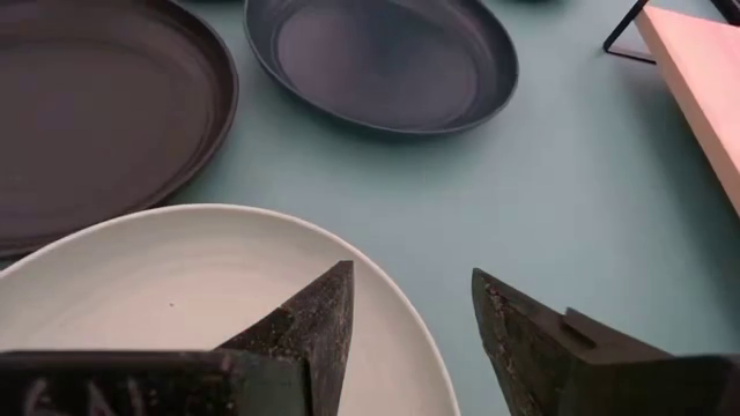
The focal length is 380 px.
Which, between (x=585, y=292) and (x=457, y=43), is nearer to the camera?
(x=585, y=292)

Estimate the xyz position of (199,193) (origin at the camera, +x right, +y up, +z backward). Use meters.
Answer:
(-0.092, 0.009, -0.202)

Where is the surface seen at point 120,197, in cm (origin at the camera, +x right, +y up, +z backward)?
(-12.7, 0.7, -19.0)

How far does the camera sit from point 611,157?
0.924 ft

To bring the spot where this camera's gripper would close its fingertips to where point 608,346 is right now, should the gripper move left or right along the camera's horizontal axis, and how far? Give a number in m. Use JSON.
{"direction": "right", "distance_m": 0.028}

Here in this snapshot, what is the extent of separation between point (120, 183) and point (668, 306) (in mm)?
319

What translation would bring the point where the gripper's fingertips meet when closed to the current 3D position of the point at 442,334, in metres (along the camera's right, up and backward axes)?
(0.025, -0.044, -0.081)

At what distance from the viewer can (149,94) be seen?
0.224 m

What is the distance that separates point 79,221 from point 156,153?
0.050 m

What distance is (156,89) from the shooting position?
227mm

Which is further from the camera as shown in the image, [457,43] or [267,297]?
[457,43]

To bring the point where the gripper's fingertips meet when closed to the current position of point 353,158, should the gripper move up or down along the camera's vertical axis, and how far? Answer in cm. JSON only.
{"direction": "up", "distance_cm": 5.0}

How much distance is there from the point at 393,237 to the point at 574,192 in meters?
0.137

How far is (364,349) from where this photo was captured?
0.167 metres

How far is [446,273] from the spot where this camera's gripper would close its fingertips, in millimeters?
104

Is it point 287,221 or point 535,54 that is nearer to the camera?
point 287,221

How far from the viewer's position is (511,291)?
83 millimetres

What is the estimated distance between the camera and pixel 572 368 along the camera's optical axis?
0.060 metres

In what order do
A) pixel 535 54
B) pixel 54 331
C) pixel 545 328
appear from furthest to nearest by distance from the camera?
pixel 535 54 → pixel 54 331 → pixel 545 328

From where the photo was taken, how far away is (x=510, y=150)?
265mm

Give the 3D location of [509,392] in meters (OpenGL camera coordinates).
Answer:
(0.031, -0.041, -0.083)

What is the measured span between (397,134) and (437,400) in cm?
14.2

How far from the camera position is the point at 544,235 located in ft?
0.766

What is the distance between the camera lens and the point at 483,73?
0.943 feet

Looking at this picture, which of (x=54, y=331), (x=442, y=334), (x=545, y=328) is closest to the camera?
(x=545, y=328)

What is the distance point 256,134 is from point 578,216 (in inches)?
8.39

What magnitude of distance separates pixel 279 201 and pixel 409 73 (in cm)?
14.3
